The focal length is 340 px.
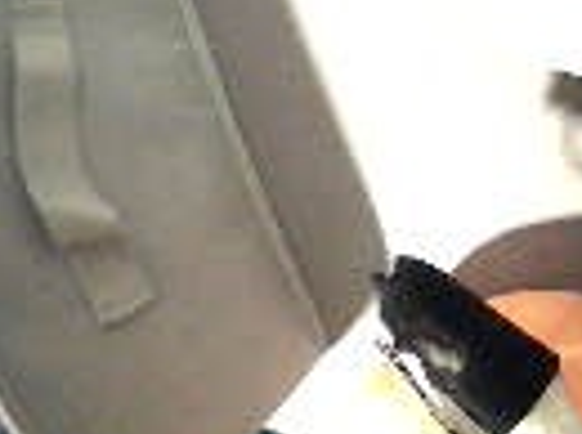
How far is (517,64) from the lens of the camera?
0.102 meters

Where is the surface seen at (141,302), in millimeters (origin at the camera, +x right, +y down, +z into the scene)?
(-63, 36, 137)

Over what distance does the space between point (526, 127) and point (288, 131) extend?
0.117 meters

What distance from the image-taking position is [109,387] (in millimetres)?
118

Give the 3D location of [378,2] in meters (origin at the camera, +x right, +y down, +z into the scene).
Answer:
(0.036, -0.094, 0.127)

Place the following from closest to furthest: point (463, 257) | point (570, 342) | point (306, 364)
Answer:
point (570, 342), point (463, 257), point (306, 364)

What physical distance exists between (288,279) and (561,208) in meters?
0.147

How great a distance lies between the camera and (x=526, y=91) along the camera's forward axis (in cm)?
10.3

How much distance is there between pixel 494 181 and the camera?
122 millimetres

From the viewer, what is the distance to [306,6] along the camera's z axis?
0.488 ft

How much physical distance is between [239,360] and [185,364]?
29 millimetres

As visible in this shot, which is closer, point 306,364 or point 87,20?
point 87,20

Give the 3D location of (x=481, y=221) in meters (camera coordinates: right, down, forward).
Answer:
(0.081, 0.003, 0.131)

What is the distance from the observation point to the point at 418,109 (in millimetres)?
133

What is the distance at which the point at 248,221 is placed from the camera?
18.8 centimetres

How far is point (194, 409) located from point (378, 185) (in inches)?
5.24

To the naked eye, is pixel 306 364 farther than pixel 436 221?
Yes

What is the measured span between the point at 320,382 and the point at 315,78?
8.00 inches

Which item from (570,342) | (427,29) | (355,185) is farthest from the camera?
(355,185)

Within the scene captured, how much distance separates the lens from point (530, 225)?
0.388ft

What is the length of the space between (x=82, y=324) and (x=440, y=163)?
0.159m

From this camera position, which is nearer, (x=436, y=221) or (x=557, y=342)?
(x=557, y=342)

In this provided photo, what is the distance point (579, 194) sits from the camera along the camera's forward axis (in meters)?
0.102
